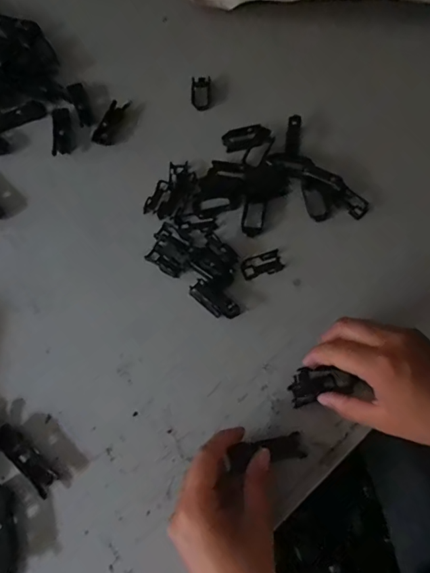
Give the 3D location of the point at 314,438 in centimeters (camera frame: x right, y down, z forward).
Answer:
(8.1, 12.5, 37.5)

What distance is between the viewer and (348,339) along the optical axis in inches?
13.48

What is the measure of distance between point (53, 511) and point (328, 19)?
2.064ft

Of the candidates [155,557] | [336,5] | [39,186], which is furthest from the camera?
[336,5]

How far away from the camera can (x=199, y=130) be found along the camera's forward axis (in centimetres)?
50.9

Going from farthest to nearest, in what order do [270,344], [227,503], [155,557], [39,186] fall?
[39,186]
[270,344]
[155,557]
[227,503]

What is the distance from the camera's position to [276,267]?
1.443ft

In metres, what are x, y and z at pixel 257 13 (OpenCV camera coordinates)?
(0.056, -0.362, 0.597)

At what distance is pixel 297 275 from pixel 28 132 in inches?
13.80

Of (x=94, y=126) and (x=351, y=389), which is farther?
(x=94, y=126)

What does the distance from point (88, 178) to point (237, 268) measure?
0.192 m

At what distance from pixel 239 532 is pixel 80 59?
0.541 meters

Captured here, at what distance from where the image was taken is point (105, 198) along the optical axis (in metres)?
0.475

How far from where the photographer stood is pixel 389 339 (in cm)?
32.4

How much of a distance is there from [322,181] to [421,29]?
0.945 feet

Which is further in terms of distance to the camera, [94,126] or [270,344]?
[94,126]

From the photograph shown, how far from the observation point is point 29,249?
1.473 feet

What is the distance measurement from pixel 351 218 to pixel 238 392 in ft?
0.692

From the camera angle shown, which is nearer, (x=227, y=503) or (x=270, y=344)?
(x=227, y=503)

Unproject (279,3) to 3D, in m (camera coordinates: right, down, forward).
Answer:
(0.083, -0.365, 0.582)

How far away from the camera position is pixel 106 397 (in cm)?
39.6

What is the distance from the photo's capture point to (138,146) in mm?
500

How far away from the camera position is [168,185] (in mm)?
479
